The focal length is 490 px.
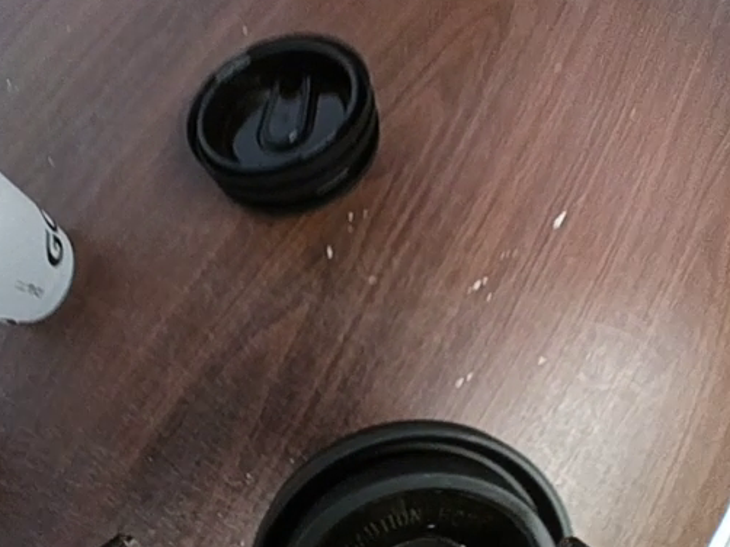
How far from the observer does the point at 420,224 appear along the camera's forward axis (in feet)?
0.821

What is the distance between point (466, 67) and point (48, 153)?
26.7cm

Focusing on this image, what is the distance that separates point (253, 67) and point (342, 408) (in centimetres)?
17.7

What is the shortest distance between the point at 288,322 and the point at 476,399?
0.325 feet

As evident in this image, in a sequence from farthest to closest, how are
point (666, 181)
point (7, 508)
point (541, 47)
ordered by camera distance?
point (541, 47)
point (666, 181)
point (7, 508)

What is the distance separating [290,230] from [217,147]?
0.057 metres

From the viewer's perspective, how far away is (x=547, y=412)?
8.88 inches

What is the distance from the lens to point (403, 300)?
0.787ft

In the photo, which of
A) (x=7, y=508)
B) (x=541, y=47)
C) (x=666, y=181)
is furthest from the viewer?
(x=541, y=47)

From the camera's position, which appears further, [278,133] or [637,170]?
[637,170]

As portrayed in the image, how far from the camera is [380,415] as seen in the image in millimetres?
225

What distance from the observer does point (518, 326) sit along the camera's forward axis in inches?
9.33

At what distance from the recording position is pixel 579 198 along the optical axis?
0.839 ft

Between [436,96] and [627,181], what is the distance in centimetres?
12.2

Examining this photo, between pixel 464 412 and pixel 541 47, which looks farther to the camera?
pixel 541 47

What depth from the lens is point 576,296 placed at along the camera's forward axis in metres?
0.241

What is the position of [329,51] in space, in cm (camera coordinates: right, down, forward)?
(-1.6, -10.8, 22.2)

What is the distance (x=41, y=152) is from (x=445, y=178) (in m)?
0.253

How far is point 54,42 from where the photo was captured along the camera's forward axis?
0.290m

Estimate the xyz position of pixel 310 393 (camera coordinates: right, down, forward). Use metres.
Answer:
(-0.026, 0.057, 0.228)

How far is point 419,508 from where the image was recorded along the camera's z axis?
0.335 feet

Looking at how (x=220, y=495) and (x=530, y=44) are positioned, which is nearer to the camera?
(x=220, y=495)

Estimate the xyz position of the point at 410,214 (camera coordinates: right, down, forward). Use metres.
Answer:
(0.024, -0.030, 0.252)
